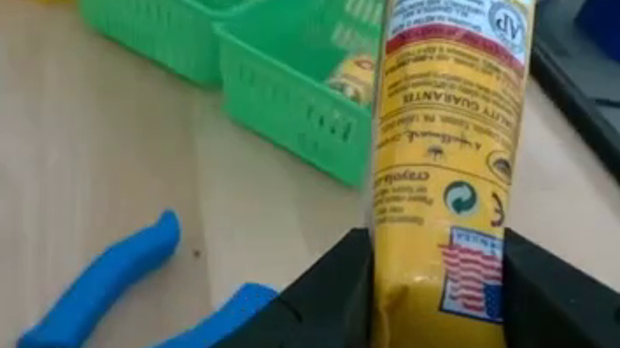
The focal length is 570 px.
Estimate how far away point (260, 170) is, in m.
0.30
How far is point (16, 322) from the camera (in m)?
0.20
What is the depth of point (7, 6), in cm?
33.3
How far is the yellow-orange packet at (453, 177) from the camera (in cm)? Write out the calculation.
Actual span ≈ 2.4 cm
Edge pixels: (370, 171), (512, 182)
Span in the image = sqrt((512 - 370)^2 + (182 - 171)^2) = 142 px
Depth = focal length * actual span / span in the image = 570 * 2.4 / 142 = 9.6 cm
